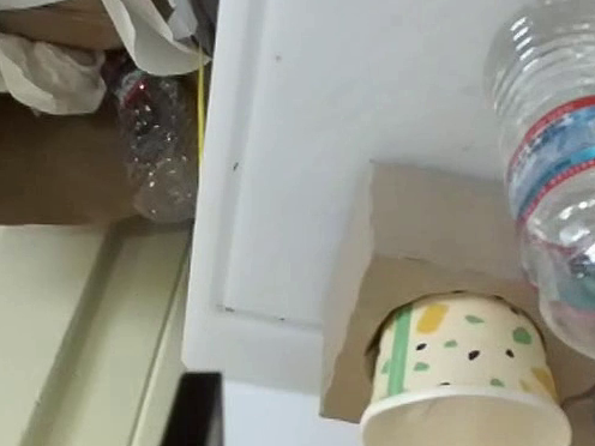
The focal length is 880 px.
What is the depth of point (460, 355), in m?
0.36
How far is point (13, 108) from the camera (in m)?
0.68
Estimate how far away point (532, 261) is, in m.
0.27
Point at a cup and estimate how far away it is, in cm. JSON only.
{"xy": [467, 426], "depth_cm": 41.3}
